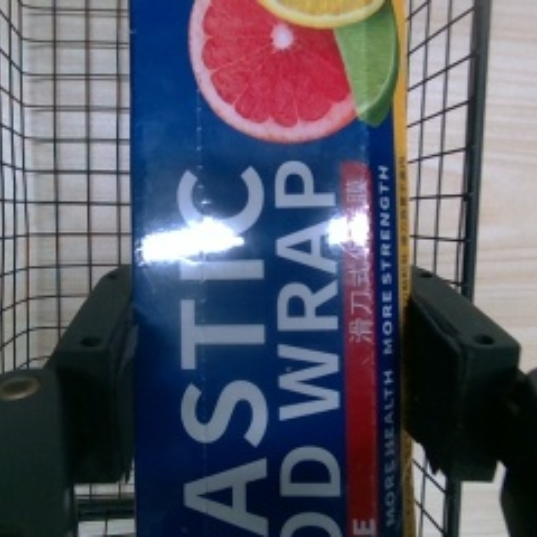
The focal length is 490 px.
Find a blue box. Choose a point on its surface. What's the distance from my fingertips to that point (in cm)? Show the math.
Where the fingertips would meet: at (261, 301), depth ≈ 11.4 cm
Blue box: at (265, 278), depth ≈ 7.4 cm
Forward = object depth - fingertip depth = 7.4 - 11.4 = -4.0 cm
Right of the fingertips ≈ -0.3 cm
Down from the fingertips ≈ -0.6 cm
Straight-line distance = sqrt(forward^2 + right^2 + down^2) = sqrt((-4.0)^2 + (-0.3)^2 + (-0.6)^2) = 4.1 cm
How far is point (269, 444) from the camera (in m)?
0.073
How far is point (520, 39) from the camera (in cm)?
21.6
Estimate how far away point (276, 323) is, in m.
0.074
